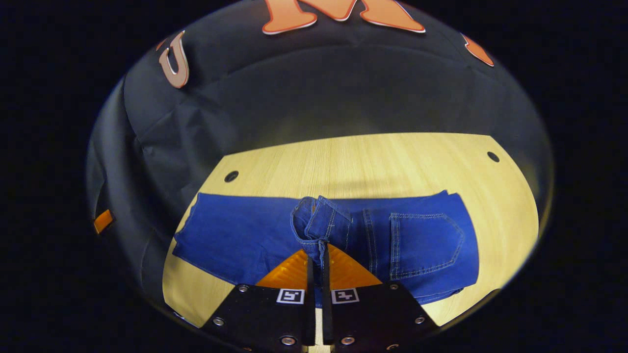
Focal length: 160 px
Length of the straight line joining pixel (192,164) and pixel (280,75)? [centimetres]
Approximately 56.3 cm

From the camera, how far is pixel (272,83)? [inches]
Approximately 12.7 in

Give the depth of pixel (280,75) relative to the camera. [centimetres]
Approximately 30.3 cm

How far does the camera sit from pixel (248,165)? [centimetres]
Approximately 49.5 cm

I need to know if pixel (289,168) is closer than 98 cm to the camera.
Yes

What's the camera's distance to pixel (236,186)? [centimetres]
Approximately 43.4 cm

